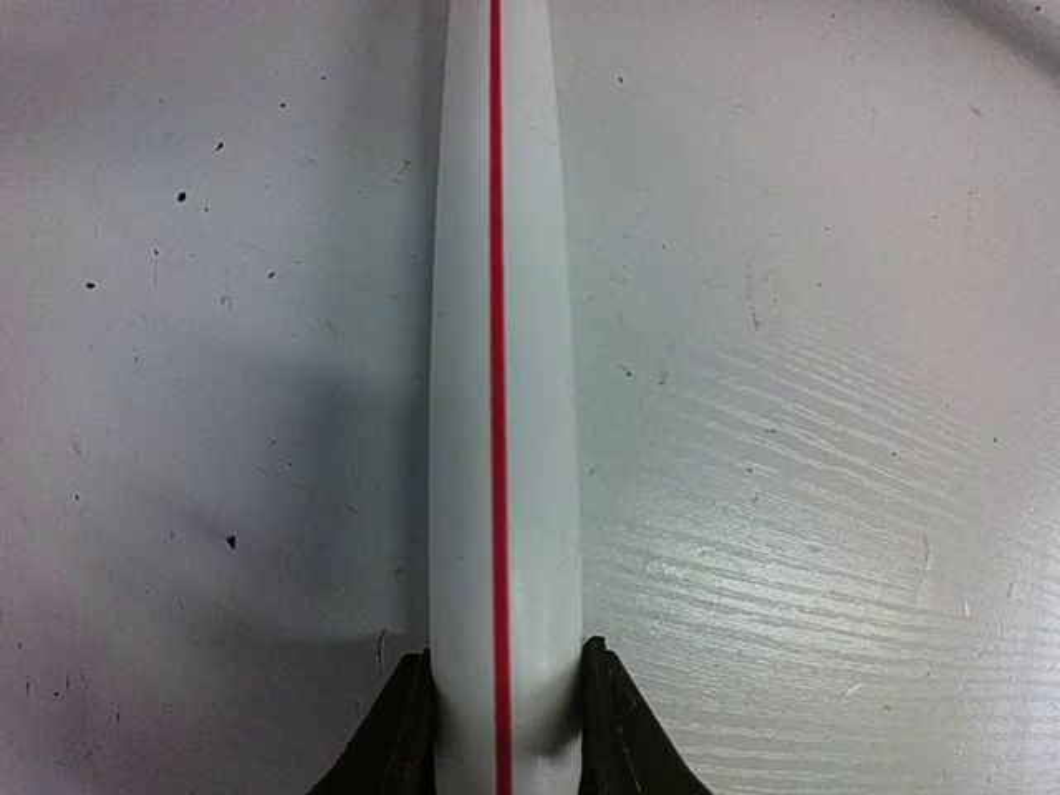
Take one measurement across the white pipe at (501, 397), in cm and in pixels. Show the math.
Real span ≈ 2.7 cm
Opposite edges: (432, 398), (572, 396)
Apparent span = √((572 − 432)² + (398 − 396)²) = 140 px
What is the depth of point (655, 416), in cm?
11.0
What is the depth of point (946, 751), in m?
0.087
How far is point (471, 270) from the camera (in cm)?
11.2
